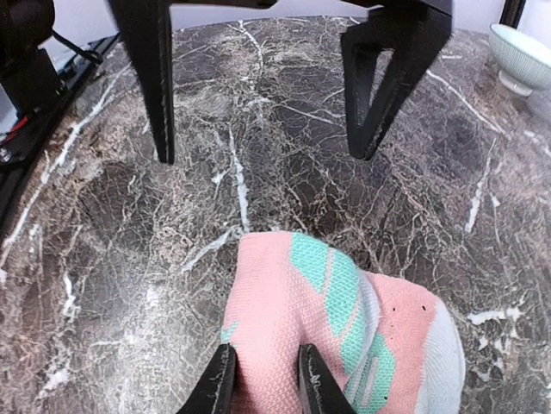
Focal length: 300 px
Prompt: Where along the depth axis is the surface at (395, 90), counting from the camera? Don't use digits.
Response: Four inches

Prompt: i need the depth for the surface at (364, 379)
Don't use digits.
Response: Four inches

Prompt: I want to know how far the surface at (364, 379) is from the surface at (467, 191). Don't use digits.
Response: Six inches

Prompt: Could you estimate how much farther the surface at (337, 188) is from the camera than the surface at (393, 366)? Don't use digits.
Response: Three inches

Prompt: I'm trying to figure out if the surface at (346, 11) or the surface at (467, 191) is closer to the camera. Which?
Response: The surface at (467, 191)

Prompt: I'm wondering how far the surface at (9, 228) is from the surface at (393, 366). Don't use digits.
Response: Ten inches

